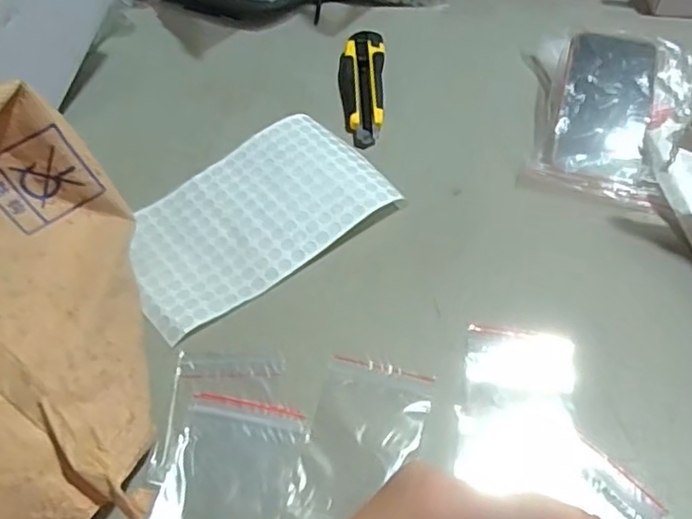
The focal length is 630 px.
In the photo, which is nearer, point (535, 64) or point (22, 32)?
point (22, 32)

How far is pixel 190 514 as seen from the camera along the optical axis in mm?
347

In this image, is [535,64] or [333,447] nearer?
[333,447]

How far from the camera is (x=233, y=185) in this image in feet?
1.615

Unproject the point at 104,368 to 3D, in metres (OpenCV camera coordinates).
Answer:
(-0.133, 0.060, 0.346)

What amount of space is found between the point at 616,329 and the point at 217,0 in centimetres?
50.7

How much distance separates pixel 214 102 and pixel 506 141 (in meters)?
0.269

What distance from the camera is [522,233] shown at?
1.599 feet

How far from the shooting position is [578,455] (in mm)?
373

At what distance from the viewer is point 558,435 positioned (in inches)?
14.97

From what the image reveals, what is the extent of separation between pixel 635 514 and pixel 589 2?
0.553 metres

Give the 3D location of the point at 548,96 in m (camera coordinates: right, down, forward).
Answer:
(0.185, -0.149, 0.575)

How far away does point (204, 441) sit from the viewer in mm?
375

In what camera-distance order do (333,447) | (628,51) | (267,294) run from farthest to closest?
(628,51), (267,294), (333,447)

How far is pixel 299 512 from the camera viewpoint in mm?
350

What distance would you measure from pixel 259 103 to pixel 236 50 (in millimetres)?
82

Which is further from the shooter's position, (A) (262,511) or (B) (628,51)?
(B) (628,51)

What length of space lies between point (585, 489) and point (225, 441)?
21.1cm

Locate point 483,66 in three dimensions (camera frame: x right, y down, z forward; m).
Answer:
(0.135, -0.190, 0.619)

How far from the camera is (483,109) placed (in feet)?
1.901

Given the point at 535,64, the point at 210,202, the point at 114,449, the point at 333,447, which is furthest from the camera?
the point at 535,64

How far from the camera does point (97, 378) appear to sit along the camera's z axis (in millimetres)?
342

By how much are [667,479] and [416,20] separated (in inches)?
20.08
